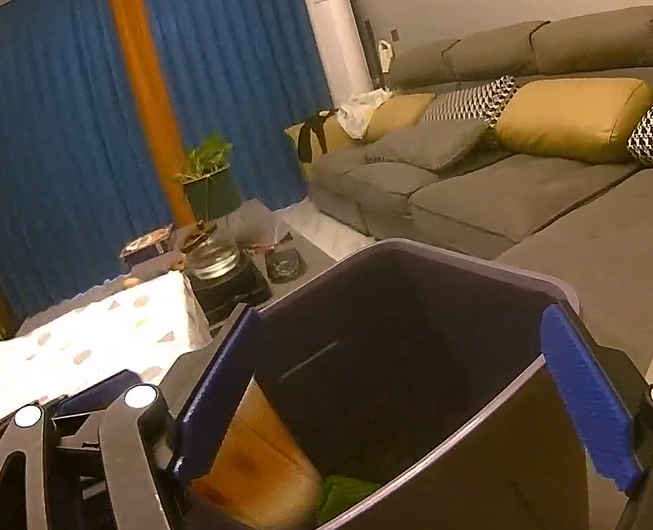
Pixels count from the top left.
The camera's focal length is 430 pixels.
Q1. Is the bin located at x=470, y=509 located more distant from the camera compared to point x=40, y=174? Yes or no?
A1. No.

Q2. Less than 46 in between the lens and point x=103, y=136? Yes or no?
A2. No.

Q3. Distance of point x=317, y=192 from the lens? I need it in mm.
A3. 2665 mm.

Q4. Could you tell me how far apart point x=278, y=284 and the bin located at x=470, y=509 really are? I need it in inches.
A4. 38.1 in.

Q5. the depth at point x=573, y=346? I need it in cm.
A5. 9.2 cm.

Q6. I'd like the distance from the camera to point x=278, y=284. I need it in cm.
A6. 110.8 cm.

